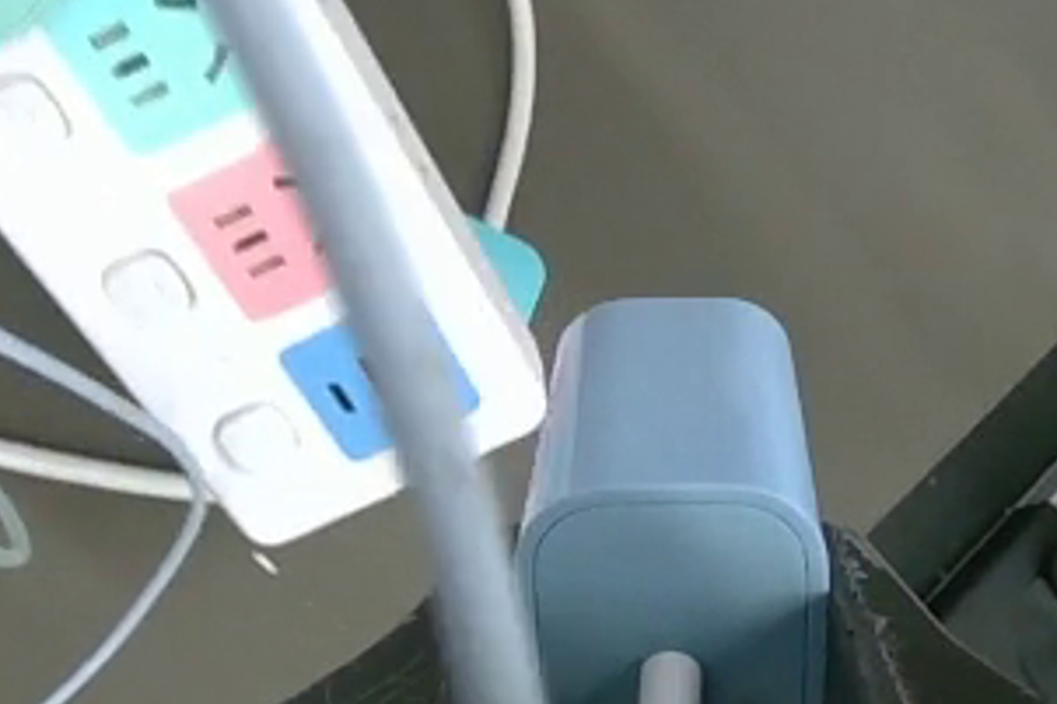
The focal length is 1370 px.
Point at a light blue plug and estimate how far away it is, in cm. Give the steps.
Position in the image: (673, 537)
Opposite edges: (523, 579), (827, 579)
Size in pixels = 827 - 523 = 304 px
Actual size: about 2.7 cm
Distance from the camera = focal length * actual size / size in pixels = 1370 * 2.7 / 304 = 12.2 cm
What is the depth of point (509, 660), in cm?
11.0
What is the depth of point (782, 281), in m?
0.467
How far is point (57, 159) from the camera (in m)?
0.248
